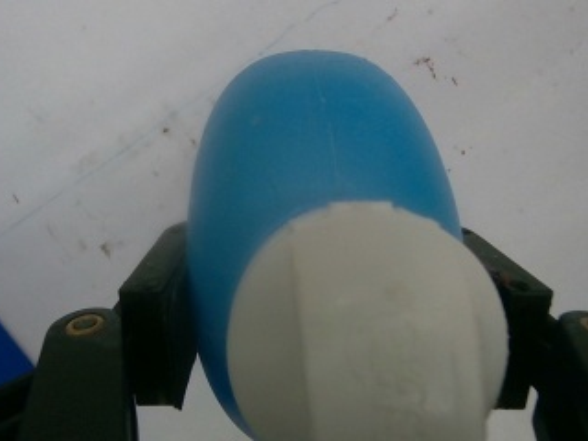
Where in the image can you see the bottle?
[318,166]

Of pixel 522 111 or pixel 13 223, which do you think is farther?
pixel 522 111

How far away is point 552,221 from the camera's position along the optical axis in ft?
0.810

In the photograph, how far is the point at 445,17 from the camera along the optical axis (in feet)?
0.770

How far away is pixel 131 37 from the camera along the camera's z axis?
0.721 ft

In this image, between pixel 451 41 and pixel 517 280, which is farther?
pixel 451 41

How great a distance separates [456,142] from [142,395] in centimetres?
22.2

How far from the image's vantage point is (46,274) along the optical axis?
223 millimetres

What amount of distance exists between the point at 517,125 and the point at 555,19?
65 mm

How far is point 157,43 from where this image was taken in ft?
0.726

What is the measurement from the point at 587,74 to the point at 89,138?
294 millimetres

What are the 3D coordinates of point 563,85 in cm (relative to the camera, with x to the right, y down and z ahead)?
(15.9, -8.0, 24.2)

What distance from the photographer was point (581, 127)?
24.5cm

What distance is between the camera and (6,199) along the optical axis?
0.219 meters

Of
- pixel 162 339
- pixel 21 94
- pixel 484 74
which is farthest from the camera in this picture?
pixel 484 74

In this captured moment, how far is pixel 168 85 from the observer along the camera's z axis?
0.223 metres

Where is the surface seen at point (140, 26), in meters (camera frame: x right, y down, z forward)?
(-0.087, -0.109, 0.220)

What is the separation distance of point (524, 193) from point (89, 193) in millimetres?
256
